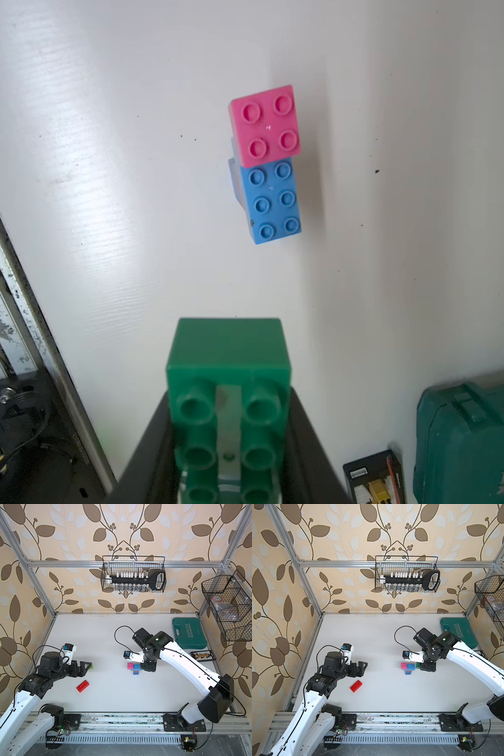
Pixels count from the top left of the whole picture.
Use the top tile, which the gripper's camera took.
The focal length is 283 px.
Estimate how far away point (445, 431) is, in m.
0.30
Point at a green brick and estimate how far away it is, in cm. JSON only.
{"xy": [229, 393], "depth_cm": 7.5}
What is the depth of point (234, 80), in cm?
22.4
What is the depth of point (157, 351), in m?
0.29
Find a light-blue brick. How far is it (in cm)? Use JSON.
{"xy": [275, 203], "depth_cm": 17.9}
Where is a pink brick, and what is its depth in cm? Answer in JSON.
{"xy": [266, 124], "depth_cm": 15.8}
